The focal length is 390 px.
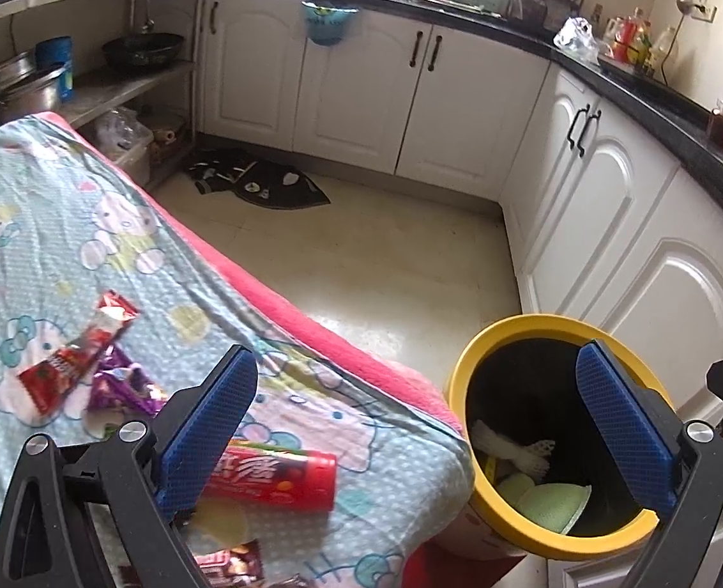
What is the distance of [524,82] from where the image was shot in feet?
3.57

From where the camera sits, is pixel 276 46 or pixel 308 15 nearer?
pixel 308 15

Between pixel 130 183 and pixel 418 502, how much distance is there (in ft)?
1.32

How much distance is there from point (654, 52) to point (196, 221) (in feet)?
5.87

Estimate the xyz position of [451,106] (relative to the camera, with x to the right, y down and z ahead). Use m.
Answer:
(0.300, -0.636, 1.209)

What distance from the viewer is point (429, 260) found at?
128.4 centimetres

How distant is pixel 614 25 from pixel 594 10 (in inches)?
7.89

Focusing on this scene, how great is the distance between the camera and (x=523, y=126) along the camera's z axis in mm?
1195

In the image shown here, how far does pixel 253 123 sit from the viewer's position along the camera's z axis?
1387 mm

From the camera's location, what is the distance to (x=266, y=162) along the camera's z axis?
58.09 inches

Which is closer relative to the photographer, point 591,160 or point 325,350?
point 325,350

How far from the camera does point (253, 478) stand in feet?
0.61

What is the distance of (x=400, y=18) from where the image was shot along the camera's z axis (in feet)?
3.37

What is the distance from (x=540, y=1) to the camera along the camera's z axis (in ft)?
3.89

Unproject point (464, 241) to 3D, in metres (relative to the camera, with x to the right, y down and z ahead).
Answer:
(0.368, -0.188, 1.378)

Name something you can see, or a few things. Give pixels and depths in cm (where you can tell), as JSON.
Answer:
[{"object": "white cabinets", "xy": [623, 220], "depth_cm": 58.4}, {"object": "purple wrapper", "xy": [122, 386], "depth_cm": 19.1}, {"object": "yellow-rimmed bin", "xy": [547, 332], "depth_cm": 40.4}, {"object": "red tube-shaped candy pack", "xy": [278, 479], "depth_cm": 18.6}, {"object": "red wrapper", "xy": [77, 351]}]

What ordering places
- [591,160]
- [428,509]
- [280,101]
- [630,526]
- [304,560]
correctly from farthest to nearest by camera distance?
[280,101] > [591,160] > [630,526] > [428,509] > [304,560]

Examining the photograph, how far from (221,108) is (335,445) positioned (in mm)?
1488
